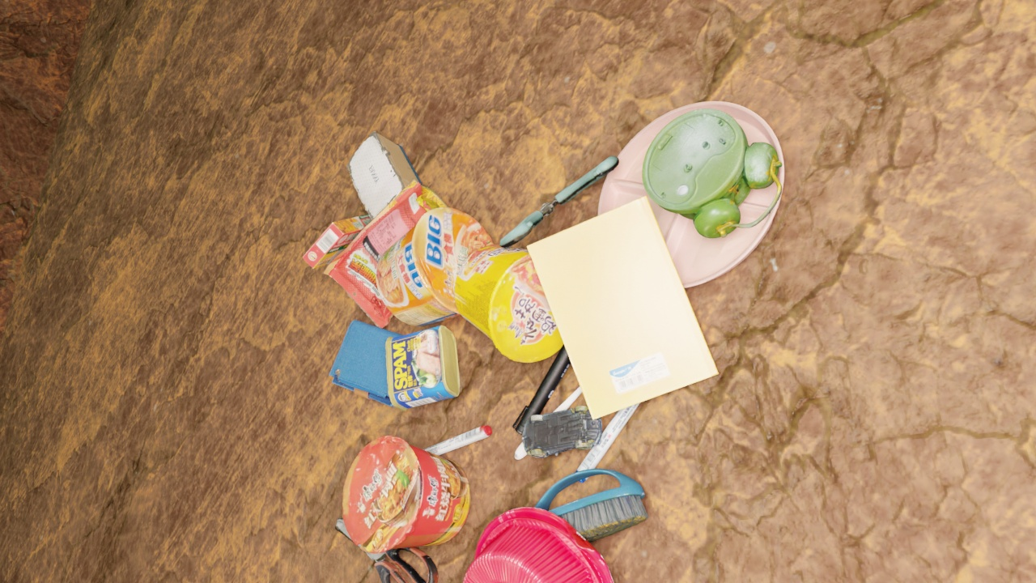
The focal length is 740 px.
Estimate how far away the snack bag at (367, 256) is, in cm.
111.5
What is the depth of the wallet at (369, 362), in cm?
110.3
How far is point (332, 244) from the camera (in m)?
1.146
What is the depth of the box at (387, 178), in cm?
119.9
